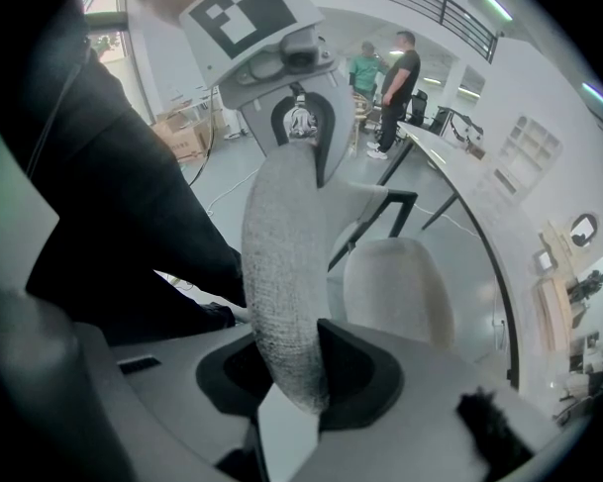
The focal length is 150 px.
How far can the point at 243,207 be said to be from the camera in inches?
45.83

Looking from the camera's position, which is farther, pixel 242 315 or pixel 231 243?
pixel 231 243

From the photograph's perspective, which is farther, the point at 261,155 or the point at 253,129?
the point at 261,155

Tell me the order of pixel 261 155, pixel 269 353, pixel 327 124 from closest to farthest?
1. pixel 269 353
2. pixel 327 124
3. pixel 261 155

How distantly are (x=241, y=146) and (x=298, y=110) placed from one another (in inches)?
41.57

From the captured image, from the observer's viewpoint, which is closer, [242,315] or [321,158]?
[321,158]

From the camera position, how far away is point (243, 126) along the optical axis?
2.12 meters

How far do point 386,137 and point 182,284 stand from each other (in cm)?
258.7

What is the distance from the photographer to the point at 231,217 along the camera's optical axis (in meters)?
1.10

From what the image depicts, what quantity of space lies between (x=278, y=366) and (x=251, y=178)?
156.8 centimetres

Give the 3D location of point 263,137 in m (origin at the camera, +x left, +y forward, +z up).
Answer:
(0.036, 0.122, 0.099)

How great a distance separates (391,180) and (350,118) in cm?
176.3

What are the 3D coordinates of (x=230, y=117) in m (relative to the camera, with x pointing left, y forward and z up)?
(1.136, 1.831, 1.968)

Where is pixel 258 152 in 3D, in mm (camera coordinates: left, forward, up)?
(546, 1704, 1128)

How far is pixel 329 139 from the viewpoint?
121 millimetres

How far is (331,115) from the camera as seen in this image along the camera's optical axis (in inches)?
4.22

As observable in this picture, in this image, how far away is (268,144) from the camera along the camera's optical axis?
4.99 inches

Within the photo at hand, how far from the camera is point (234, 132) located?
2064 millimetres

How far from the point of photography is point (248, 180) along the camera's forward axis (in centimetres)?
136.3

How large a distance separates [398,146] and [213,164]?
9.664 ft

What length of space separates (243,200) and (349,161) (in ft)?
4.29

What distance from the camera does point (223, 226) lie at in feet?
3.47

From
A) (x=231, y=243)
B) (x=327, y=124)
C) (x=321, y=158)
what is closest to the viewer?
(x=327, y=124)
